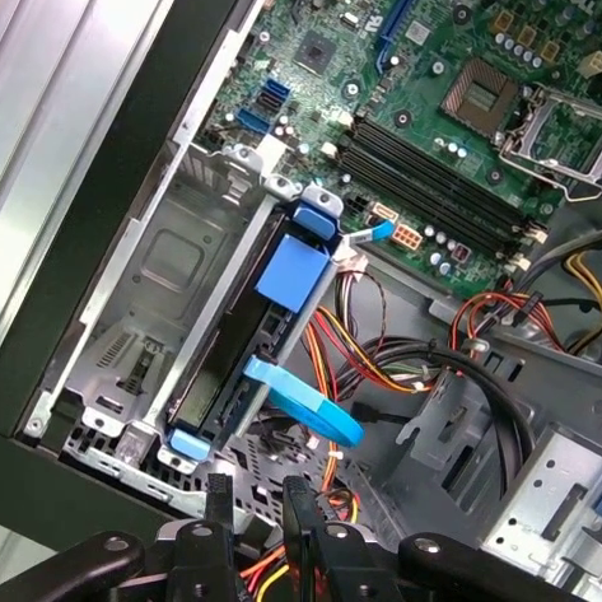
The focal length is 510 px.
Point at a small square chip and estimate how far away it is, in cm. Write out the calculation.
Position in the image: (313, 55)
Edge pixels: (307, 67), (324, 36)
Size in the image = √((324 - 307)² + (67 - 36)²) = 35 px
Real size ≈ 2.2 cm
Distance = focal length · real size / size in the image = 510 · 2.2 / 35 = 32.1 cm
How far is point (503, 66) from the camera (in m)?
0.33
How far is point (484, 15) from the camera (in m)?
0.32
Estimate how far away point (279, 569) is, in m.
0.20
